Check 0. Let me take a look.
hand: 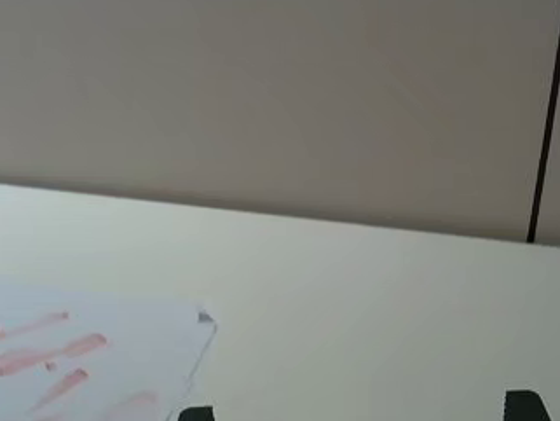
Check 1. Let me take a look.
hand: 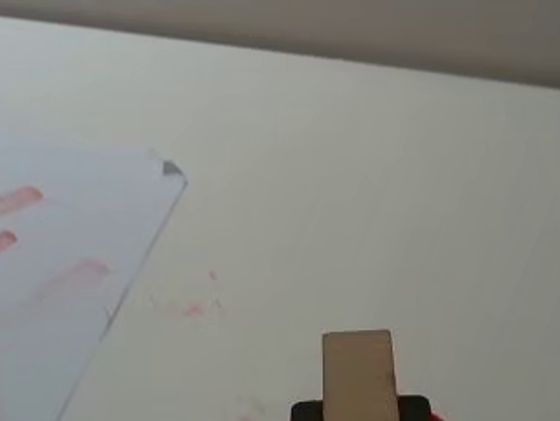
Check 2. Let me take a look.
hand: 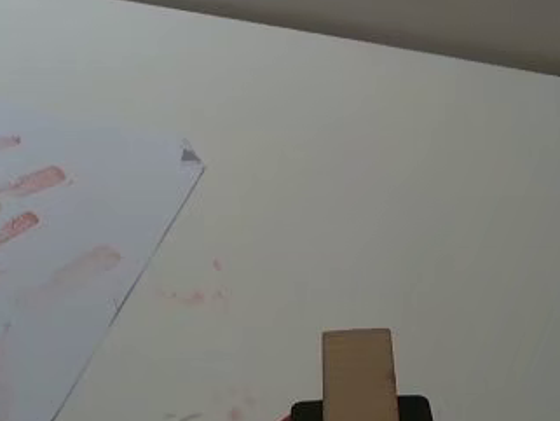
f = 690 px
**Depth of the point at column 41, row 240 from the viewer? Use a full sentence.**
Measured from the camera, the point at column 41, row 240 is 29.1 cm away.

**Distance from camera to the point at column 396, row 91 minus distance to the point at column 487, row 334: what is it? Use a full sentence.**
The difference in camera distance, the point at column 396, row 91 minus the point at column 487, row 334, is 9.5 cm.

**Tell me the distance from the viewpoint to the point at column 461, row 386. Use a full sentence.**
Relative to the camera, the point at column 461, row 386 sits at a depth of 23.6 cm.

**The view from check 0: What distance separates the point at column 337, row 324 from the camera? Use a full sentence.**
The depth of the point at column 337, row 324 is 39.1 cm.

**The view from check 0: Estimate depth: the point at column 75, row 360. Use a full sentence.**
Along the camera's viewing axis, the point at column 75, row 360 is 37.8 cm out.

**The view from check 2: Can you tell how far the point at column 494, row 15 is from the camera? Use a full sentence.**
Relative to the camera, the point at column 494, row 15 sits at a depth of 34.6 cm.

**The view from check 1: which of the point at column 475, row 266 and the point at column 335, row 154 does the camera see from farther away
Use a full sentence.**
Of the point at column 475, row 266 and the point at column 335, row 154, the more distant from the viewpoint is the point at column 335, row 154.

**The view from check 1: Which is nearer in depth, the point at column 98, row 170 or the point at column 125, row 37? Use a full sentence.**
Comparing how far the point at column 98, row 170 and the point at column 125, row 37 are from the camera, the nearer is the point at column 98, row 170.

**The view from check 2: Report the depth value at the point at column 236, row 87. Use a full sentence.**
Measured from the camera, the point at column 236, row 87 is 35.5 cm away.

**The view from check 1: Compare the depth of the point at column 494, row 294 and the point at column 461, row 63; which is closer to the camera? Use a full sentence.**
The nearer to the camera, of the point at column 494, row 294 and the point at column 461, row 63, is the point at column 494, row 294.

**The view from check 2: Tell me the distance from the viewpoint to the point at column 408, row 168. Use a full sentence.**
In camera coordinates, the point at column 408, row 168 has a depth of 31.2 cm.

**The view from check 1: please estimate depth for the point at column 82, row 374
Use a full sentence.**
The estimated depth of the point at column 82, row 374 from the camera is 23.6 cm.

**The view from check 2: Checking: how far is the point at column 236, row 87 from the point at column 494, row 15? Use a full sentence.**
The 3D distance between the point at column 236, row 87 and the point at column 494, row 15 comes to 13.7 cm.

